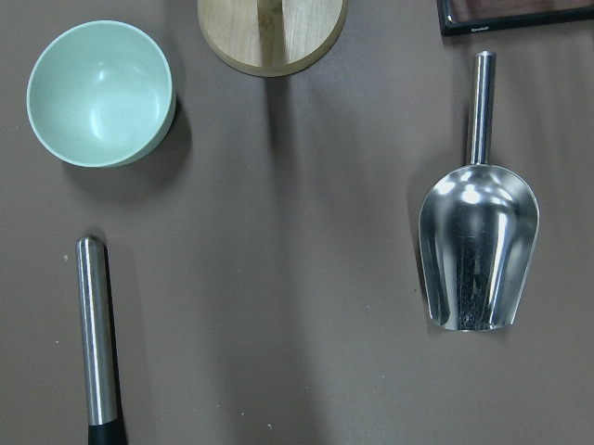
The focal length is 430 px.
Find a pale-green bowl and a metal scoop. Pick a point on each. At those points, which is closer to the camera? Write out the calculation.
Pale-green bowl: pixel (102, 93), depth ≈ 42.5 cm
Metal scoop: pixel (479, 213), depth ≈ 35.8 cm
Comparison: 35.8 < 42.5
Answer: metal scoop
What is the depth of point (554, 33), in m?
0.40
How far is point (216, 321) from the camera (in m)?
0.41
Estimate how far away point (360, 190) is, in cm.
40.4
